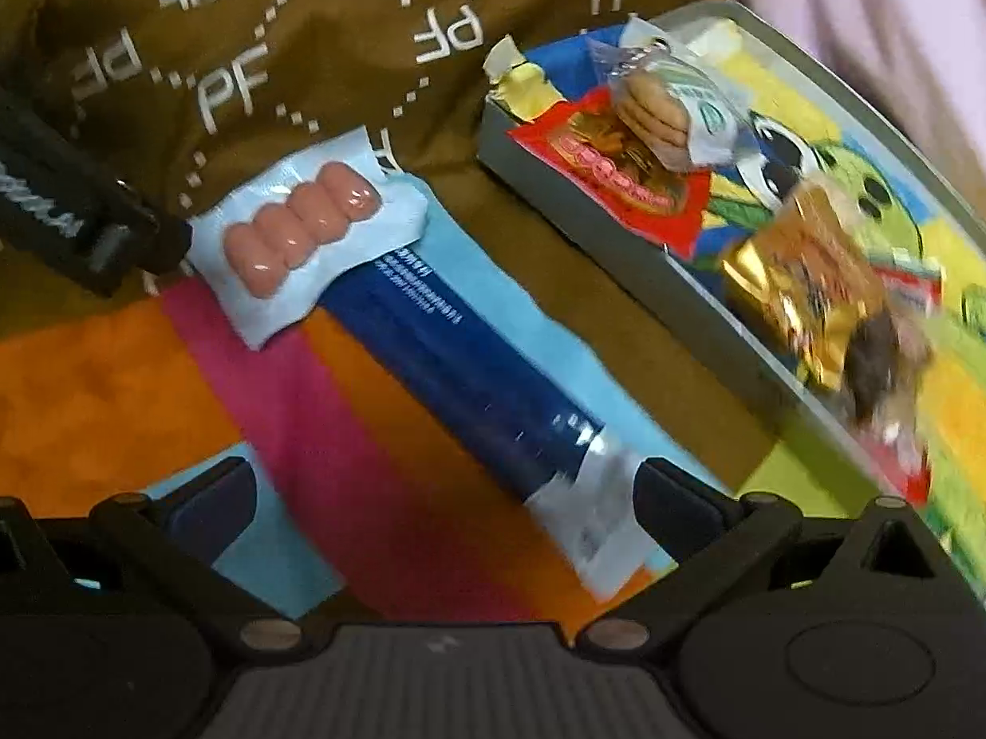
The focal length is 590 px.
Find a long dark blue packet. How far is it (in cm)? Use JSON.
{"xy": [513, 419], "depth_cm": 18.8}
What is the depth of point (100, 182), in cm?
9.6
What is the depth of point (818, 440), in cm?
18.6
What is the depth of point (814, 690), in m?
0.04
